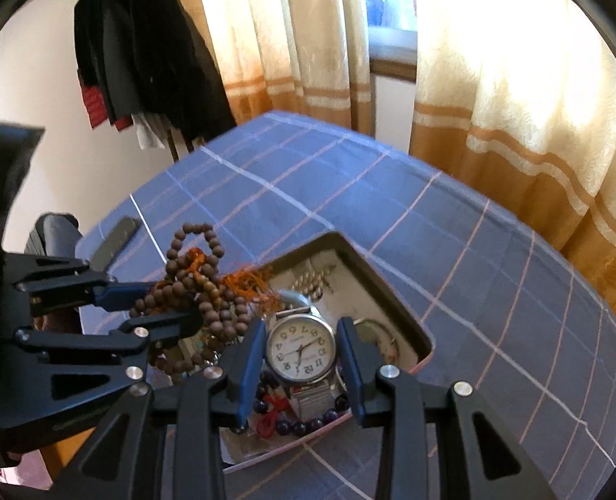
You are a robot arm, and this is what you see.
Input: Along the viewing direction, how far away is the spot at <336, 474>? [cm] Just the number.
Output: 14.2
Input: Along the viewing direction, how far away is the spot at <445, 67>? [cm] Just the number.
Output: 42.7
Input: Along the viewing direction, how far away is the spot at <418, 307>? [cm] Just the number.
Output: 22.8
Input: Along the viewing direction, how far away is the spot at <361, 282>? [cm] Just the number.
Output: 24.7
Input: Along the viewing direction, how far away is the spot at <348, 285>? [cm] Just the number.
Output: 25.1
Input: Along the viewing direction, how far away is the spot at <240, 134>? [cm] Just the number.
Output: 49.6
